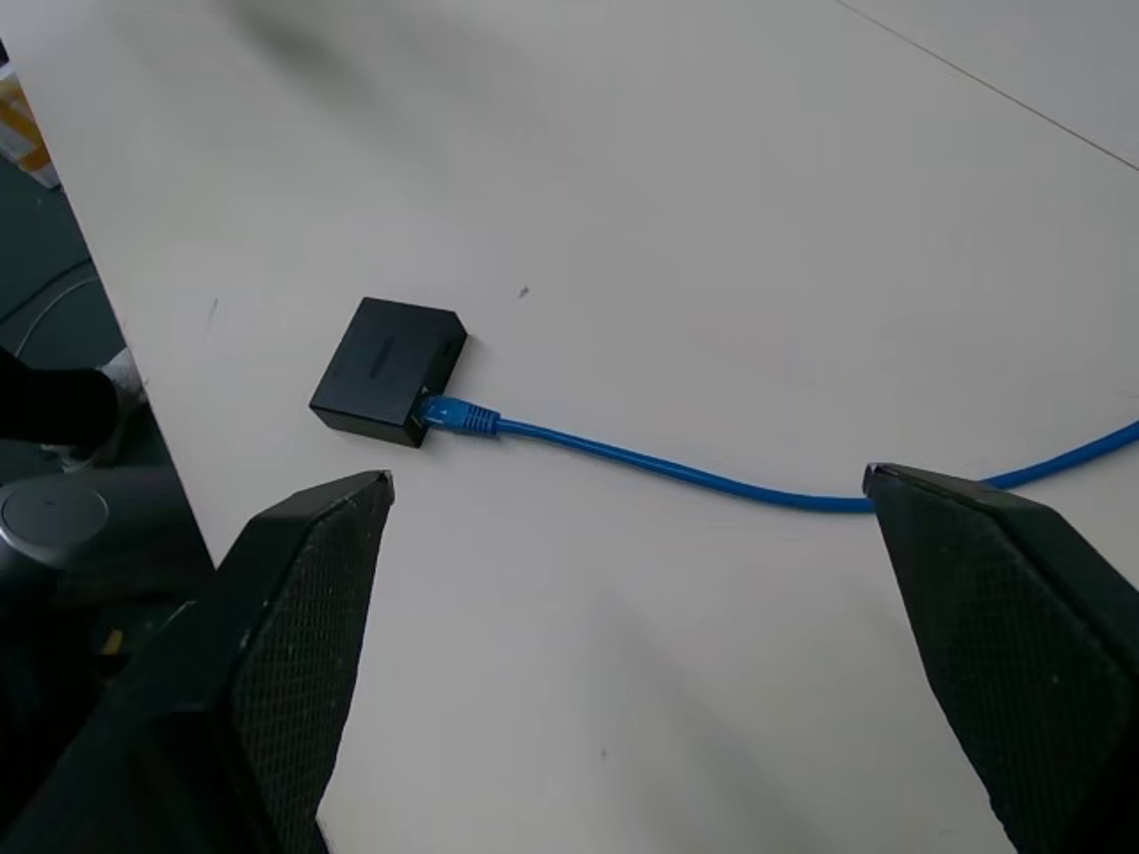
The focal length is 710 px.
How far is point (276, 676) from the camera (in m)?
0.06
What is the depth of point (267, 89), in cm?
39.9
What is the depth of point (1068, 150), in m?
0.29
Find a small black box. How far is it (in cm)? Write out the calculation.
Pixel: (397, 354)
Edge pixels: (361, 433), (416, 306)
Apparent span = √((416 - 361)² + (433 - 306)²) = 138 px
Physical span ≈ 5.6 cm
Distance from the camera = focal length · physical span / apparent span = 710 · 5.6 / 138 = 28.8 cm
